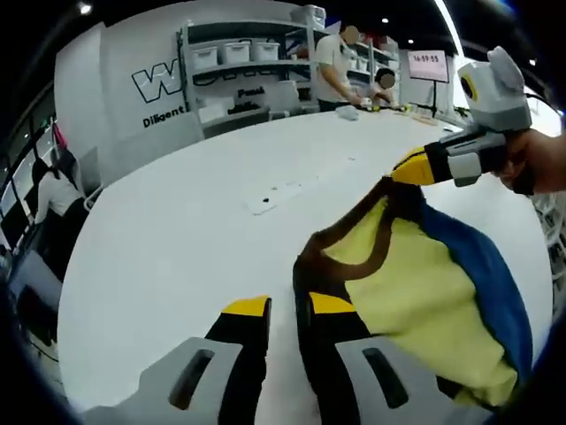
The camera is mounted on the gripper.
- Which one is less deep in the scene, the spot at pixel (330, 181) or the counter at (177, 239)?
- the counter at (177, 239)
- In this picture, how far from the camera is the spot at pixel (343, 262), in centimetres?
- 17.4 cm
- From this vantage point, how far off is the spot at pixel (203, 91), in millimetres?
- 1817 mm
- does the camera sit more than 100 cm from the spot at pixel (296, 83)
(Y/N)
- Y
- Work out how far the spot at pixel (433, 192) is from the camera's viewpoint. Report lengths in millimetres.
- 271 mm
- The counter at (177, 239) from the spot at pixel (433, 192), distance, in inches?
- 17.3 in
